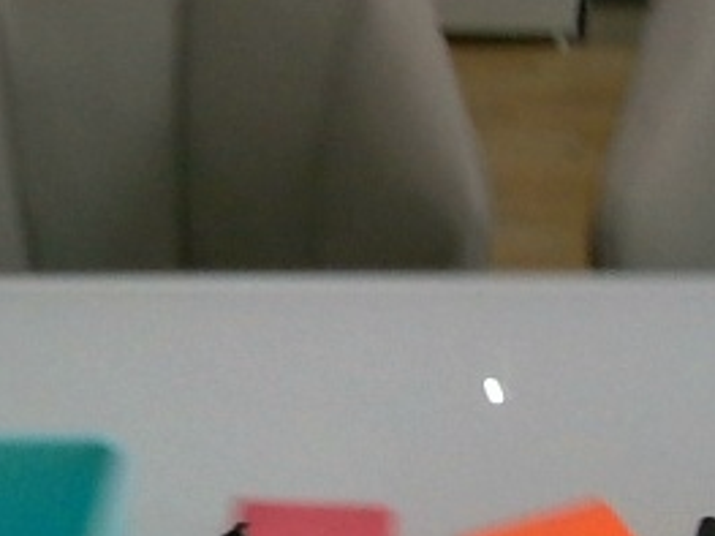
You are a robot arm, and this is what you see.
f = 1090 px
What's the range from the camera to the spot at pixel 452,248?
71.7 centimeters
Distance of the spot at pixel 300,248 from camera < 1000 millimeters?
Yes
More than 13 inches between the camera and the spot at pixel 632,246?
Yes
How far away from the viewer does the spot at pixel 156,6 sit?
79.3 centimeters
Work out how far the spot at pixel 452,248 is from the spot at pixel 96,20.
31.6 centimeters
